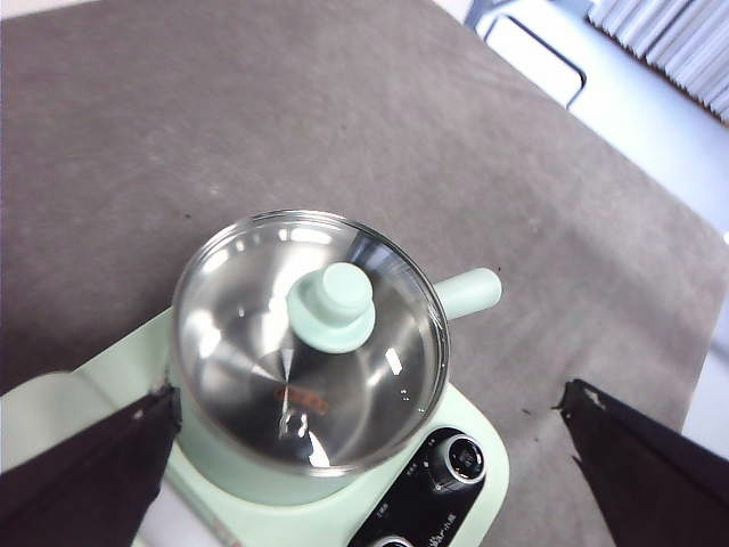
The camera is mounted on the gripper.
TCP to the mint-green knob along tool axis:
13 cm
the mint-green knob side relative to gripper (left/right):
left
